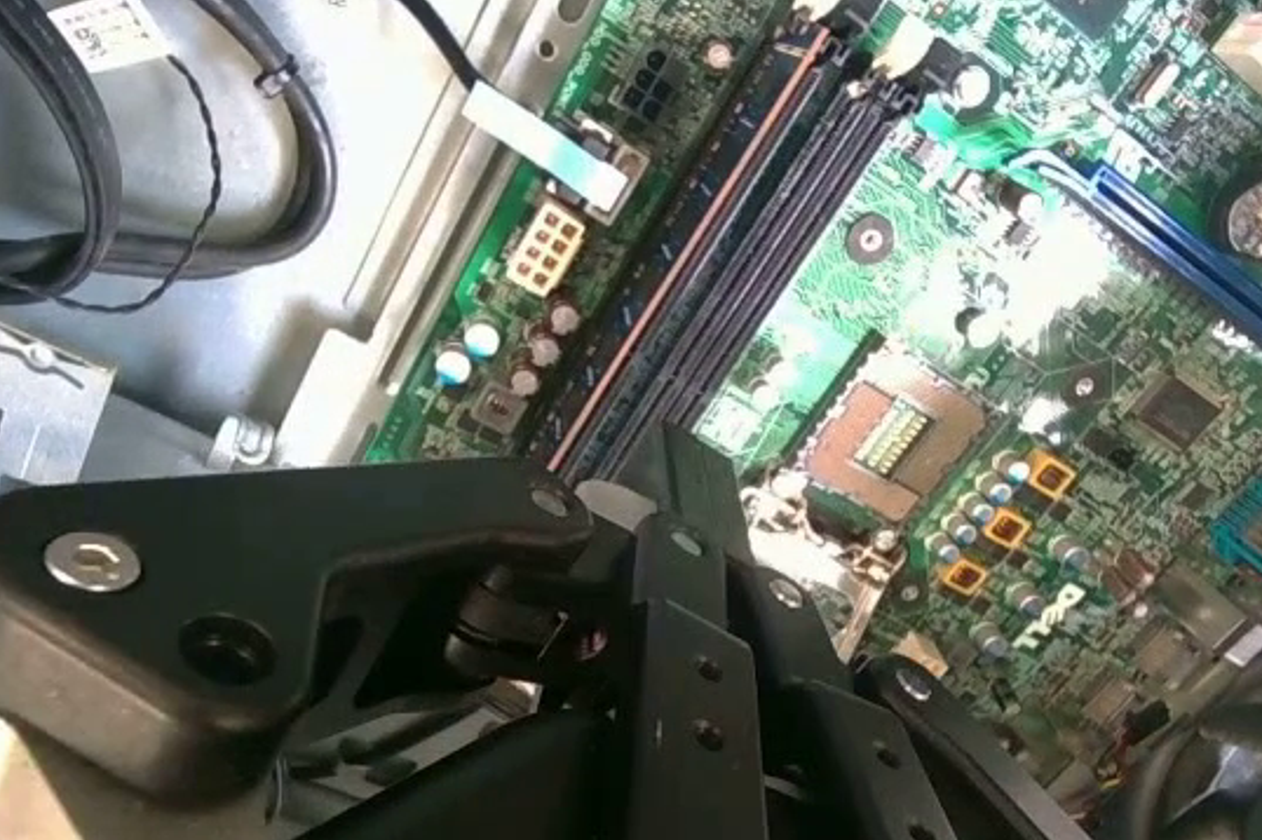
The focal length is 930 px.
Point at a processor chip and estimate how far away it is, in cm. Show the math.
Pixel: (1176, 411)
Edge pixels: (1158, 435), (1193, 388)
Apparent size = √((1193 - 1158)² + (435 - 388)²) = 59 px
Actual size ≈ 1.5 cm
Distance from the camera = focal length · actual size / apparent size = 930 · 1.5 / 59 = 23.6 cm
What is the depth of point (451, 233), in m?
0.220
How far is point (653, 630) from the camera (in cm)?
9.4
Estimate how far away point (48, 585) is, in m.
0.065
